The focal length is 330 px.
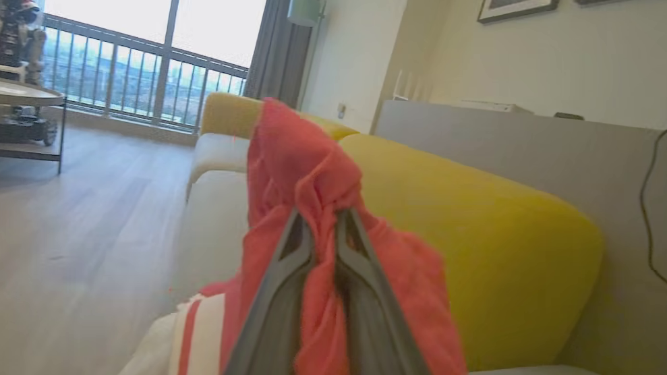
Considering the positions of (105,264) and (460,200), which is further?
(105,264)

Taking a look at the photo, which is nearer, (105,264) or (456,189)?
(456,189)

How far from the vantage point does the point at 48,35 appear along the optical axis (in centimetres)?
291.2

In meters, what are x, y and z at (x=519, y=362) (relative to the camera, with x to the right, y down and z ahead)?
(0.427, 0.402, 0.763)

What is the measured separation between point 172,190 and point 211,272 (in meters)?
1.618

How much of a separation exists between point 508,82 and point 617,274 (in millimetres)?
978

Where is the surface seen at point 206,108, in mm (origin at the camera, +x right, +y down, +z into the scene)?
(-1024, -637, 2625)

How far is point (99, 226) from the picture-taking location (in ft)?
4.666

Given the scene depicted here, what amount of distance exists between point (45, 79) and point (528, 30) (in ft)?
13.079

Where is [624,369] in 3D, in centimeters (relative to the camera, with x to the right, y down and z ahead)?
(63.2, 39.5, 70.8)

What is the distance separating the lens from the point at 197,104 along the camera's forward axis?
3541 millimetres

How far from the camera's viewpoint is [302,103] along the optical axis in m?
3.412

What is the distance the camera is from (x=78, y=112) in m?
3.130

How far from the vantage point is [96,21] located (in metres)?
3.038

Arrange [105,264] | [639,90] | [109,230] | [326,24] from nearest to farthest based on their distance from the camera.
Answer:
[639,90] < [105,264] < [109,230] < [326,24]

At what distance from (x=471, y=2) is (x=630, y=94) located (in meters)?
1.022

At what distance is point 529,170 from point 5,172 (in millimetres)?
2424

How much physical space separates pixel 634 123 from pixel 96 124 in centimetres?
398.2

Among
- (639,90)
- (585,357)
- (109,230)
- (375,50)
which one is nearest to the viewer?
(585,357)

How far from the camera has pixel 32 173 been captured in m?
1.738

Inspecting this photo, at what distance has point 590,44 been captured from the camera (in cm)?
116.2

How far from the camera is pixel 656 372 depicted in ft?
2.171

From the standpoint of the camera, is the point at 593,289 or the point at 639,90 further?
the point at 639,90
